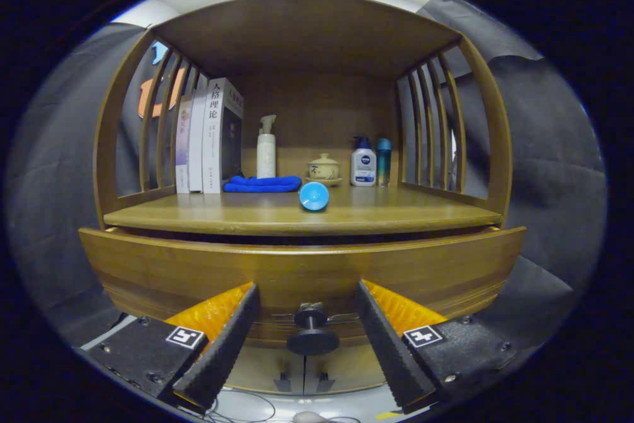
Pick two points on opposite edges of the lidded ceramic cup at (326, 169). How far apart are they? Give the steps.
True span ≈ 7.4 cm
Edge pixels: (307, 169), (339, 170)
Span in the image = √((339 - 307)² + (170 - 169)²) = 32 px
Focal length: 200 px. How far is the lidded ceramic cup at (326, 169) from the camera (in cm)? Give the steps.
Distance = focal length × true span / span in the image = 200 × 7.4 / 32 = 46.2 cm
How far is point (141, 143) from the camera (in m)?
0.245
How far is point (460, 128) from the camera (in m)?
0.250
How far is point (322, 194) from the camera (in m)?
0.216
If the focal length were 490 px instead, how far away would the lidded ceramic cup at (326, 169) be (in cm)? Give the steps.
Distance = focal length × true span / span in the image = 490 × 7.4 / 32 = 113.3 cm
